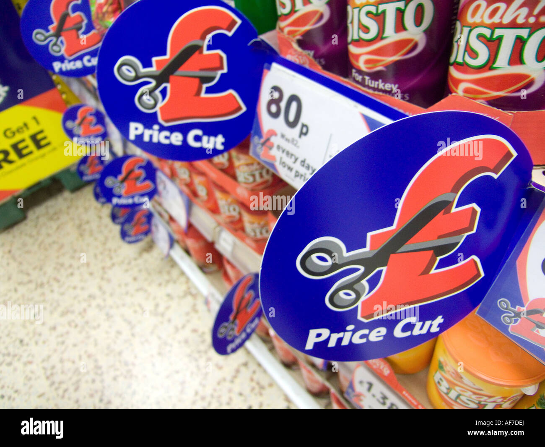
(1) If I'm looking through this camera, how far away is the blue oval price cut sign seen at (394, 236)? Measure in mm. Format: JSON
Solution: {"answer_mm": 224}
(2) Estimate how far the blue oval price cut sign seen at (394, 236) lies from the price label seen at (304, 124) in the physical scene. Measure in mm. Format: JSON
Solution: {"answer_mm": 114}
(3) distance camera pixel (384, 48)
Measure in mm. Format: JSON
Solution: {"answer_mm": 258}
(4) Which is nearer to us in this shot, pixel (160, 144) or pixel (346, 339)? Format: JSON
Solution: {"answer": "pixel (346, 339)"}
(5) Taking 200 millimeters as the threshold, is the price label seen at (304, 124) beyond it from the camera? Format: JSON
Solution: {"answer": true}
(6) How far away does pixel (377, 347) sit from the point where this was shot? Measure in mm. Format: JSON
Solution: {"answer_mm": 264}
